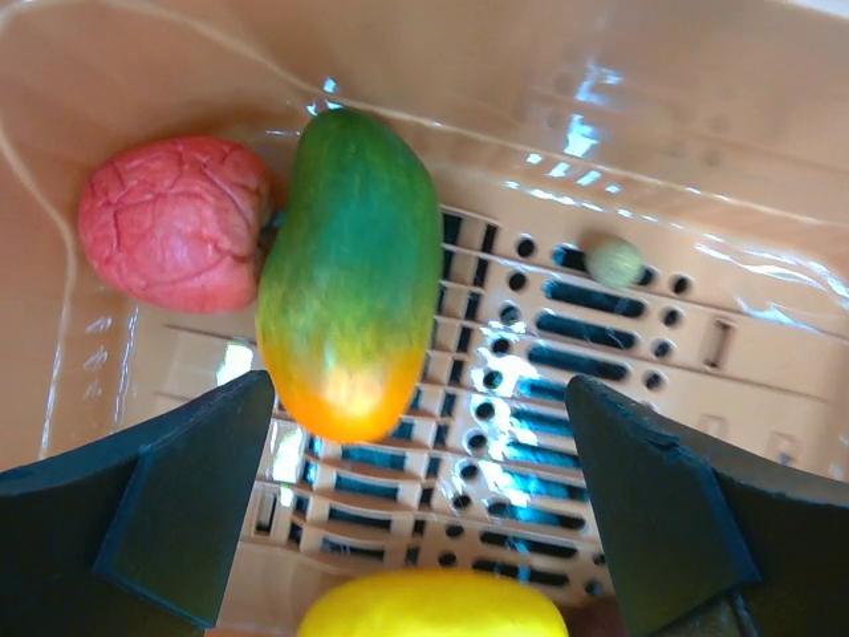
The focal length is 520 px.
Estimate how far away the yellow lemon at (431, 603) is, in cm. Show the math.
True span: about 10.8 cm
Endpoints: (316, 603), (552, 603)
Span in the image = 552 - 316 = 236 px
Distance from the camera = focal length * true span / span in the image = 520 * 10.8 / 236 = 23.8 cm
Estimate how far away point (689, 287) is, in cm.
25.1
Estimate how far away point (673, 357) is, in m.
0.249
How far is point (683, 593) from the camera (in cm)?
8.5
